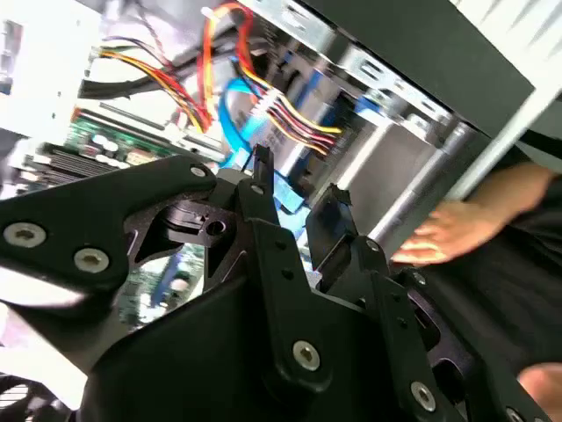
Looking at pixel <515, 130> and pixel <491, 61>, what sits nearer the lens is pixel <491, 61>.
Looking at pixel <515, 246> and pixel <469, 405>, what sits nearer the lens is pixel <469, 405>.
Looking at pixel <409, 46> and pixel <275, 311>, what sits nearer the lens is pixel <275, 311>.
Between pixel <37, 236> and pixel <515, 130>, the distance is 50.4 cm.
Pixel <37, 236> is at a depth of 6.3 cm.
